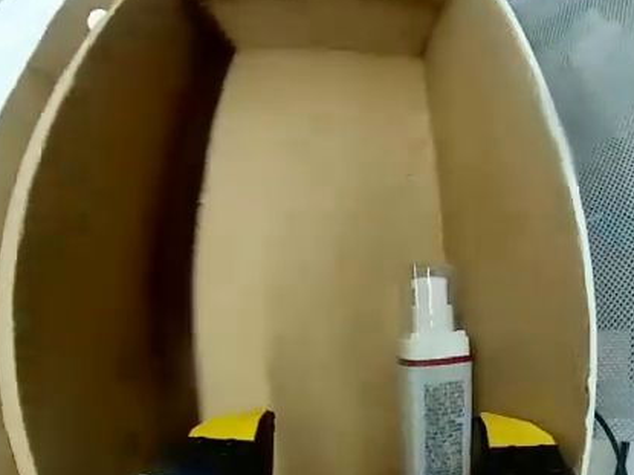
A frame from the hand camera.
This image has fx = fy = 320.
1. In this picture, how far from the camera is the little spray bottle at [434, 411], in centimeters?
Its depth is about 10.5 cm.
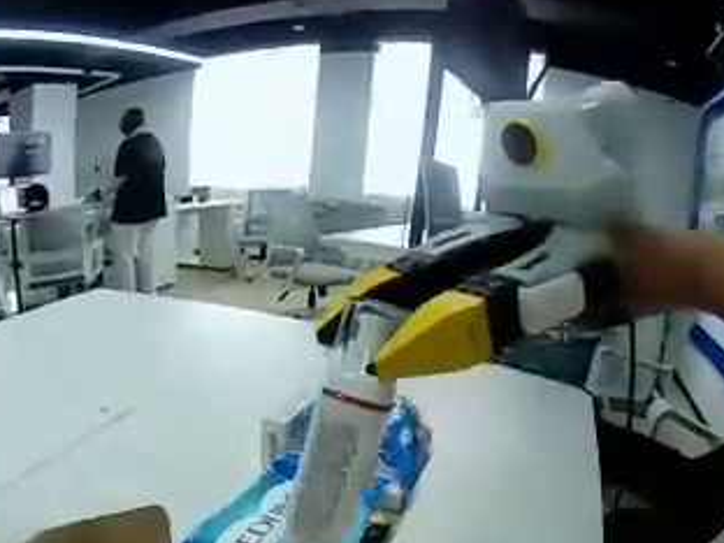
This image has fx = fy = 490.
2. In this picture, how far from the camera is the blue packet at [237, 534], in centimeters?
Its depth is about 30.7 cm.
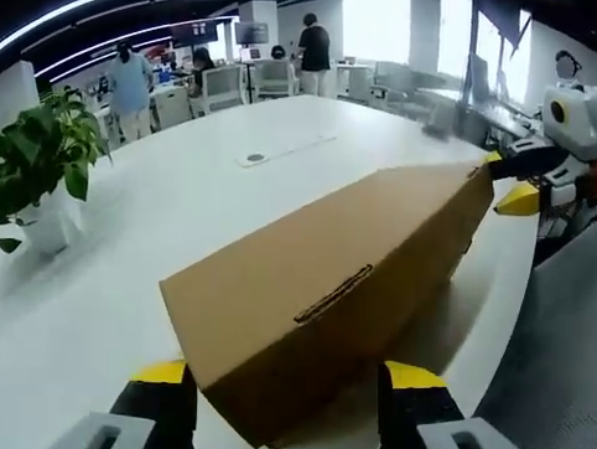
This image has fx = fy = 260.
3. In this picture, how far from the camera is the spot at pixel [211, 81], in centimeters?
Its depth is about 221.3 cm.
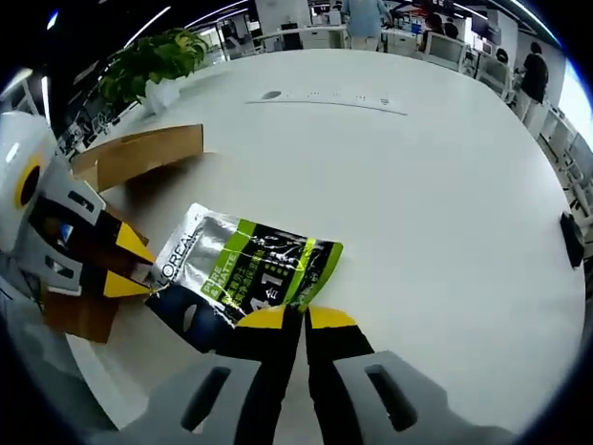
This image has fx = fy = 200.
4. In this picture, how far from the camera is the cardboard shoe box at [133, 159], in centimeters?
Its depth is about 14.0 cm.
